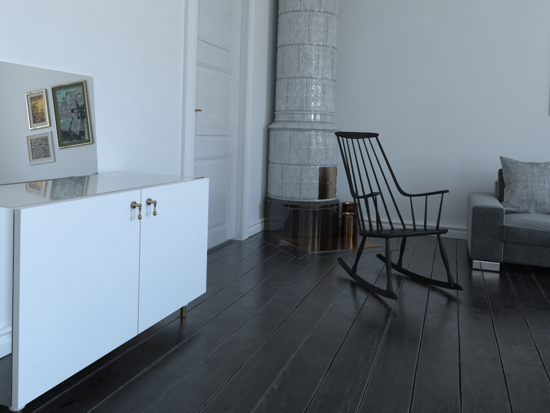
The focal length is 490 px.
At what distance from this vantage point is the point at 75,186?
20.3 feet

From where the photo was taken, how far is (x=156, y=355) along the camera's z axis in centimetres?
222

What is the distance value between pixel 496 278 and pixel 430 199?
147 cm

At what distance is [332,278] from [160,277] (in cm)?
148

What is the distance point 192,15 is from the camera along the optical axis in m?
3.29

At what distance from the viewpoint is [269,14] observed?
15.4 ft

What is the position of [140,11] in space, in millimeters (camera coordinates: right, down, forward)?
(-796, -1139, 2781)

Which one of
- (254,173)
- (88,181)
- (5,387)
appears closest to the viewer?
(5,387)

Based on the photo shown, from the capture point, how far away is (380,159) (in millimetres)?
5007

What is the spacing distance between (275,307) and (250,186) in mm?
1931

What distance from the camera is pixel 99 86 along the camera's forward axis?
2539 mm

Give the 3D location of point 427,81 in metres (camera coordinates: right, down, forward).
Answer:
(1.51, -1.24, 4.74)

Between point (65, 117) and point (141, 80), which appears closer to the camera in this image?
point (65, 117)

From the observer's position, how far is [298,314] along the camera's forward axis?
9.04ft

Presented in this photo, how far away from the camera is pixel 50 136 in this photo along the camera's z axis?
2.23 metres

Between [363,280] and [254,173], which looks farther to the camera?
[254,173]

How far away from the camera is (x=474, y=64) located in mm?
4575

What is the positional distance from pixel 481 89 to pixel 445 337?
2.95 m

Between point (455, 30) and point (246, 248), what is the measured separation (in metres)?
2.88

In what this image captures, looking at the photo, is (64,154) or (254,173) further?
(254,173)

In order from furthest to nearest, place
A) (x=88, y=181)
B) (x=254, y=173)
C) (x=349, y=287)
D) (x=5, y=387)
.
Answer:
(x=88, y=181)
(x=254, y=173)
(x=349, y=287)
(x=5, y=387)

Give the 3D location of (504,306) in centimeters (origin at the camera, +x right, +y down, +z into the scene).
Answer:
(136, 58, 298)

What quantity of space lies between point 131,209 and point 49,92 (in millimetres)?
733
